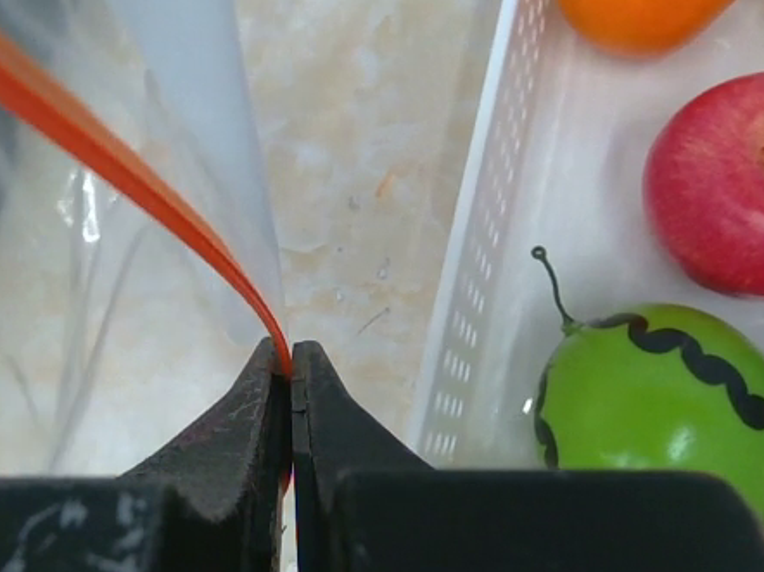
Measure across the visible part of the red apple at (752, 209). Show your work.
True size ~ 7.5 cm
Edges: (752, 75), (752, 294)
Apparent size = 294 - 75 = 219 px
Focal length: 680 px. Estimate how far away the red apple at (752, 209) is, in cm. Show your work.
Distance from the camera = focal length * true size / apparent size = 680 * 7.5 / 219 = 23.3 cm
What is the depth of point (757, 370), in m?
0.206
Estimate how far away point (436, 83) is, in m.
0.346
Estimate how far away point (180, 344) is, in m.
0.358
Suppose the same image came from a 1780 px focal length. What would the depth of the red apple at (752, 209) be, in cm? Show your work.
Distance from the camera = focal length * true size / apparent size = 1780 * 7.5 / 219 = 61.0 cm
